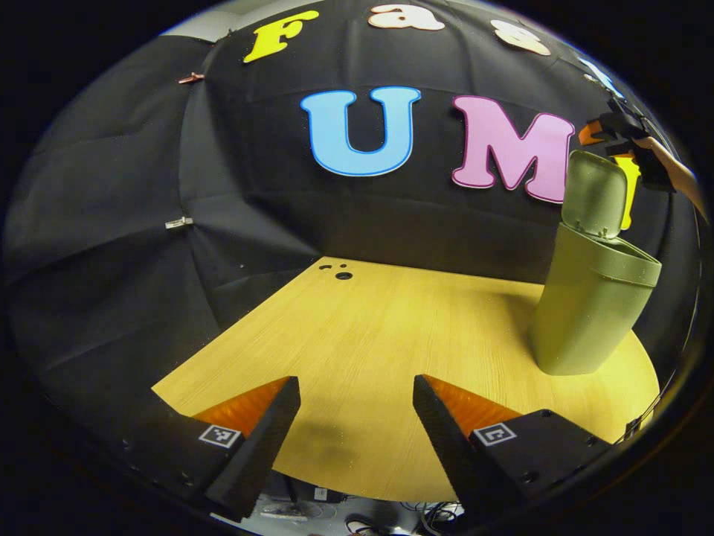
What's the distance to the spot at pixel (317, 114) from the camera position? 0.547 m
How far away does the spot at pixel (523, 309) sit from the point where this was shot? 0.540 m
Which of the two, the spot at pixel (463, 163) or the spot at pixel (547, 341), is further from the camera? The spot at pixel (463, 163)
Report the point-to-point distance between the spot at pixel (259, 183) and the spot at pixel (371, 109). 0.454 m
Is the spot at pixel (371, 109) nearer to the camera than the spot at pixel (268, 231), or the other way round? The spot at pixel (371, 109)
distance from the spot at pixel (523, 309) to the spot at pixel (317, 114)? 0.855 m
